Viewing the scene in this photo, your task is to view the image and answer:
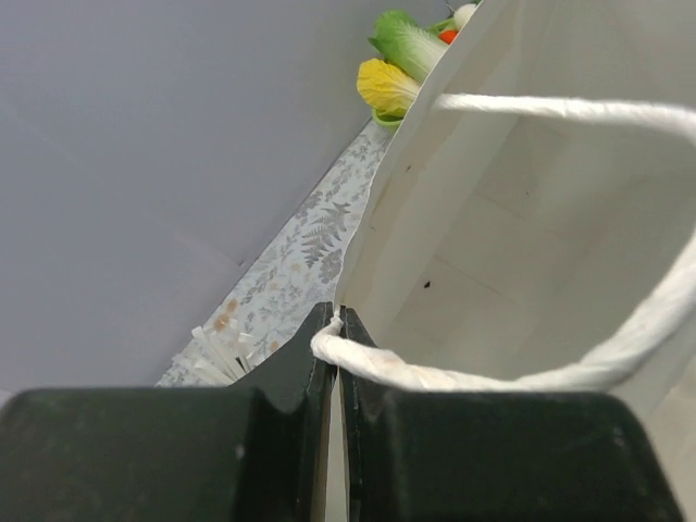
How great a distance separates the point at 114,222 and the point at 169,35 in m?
0.320

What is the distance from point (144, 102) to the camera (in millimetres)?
690

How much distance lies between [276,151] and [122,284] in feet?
1.291

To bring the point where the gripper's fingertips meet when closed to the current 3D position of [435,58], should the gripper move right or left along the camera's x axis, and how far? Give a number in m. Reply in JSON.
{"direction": "right", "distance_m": 0.167}

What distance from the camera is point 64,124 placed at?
632 millimetres

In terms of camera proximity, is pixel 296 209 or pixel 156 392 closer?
pixel 156 392

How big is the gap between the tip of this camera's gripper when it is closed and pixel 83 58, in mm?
680

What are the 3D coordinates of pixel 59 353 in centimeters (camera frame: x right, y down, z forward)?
(-49.6, 15.7, 74.6)

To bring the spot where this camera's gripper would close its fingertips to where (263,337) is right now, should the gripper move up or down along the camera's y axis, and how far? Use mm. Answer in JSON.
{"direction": "down", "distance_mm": 118}

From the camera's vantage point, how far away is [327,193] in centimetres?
91.6

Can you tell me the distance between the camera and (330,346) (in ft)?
0.331

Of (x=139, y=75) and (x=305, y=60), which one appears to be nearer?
(x=139, y=75)

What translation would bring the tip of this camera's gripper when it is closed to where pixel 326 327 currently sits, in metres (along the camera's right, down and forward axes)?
(-0.002, -0.001, -0.031)

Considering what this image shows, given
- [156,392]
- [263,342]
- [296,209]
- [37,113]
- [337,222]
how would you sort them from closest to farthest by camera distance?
[156,392]
[37,113]
[263,342]
[337,222]
[296,209]

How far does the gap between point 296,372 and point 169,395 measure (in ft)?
0.180

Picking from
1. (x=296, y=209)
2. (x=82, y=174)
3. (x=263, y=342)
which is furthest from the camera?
(x=296, y=209)

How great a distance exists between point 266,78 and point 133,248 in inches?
15.81

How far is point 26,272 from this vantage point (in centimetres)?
66.9

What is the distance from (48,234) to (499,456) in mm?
798

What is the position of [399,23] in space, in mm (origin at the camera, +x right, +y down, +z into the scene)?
(116, -465, 815)

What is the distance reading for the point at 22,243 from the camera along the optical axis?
65.0 centimetres

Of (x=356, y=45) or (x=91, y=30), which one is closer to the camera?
(x=91, y=30)

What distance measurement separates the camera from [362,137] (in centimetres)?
95.2

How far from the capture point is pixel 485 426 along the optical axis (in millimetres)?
31

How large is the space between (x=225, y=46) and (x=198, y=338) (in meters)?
0.508

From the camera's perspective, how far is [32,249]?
66.2 cm

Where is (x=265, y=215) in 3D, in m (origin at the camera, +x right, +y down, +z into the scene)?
(-0.158, -0.106, 0.919)
